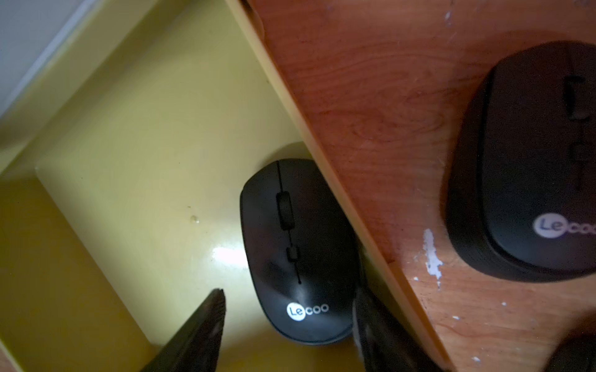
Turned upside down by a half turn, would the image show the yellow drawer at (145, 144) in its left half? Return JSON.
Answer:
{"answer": "no"}
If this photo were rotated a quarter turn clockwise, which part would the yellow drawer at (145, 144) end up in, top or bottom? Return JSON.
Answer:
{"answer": "top"}
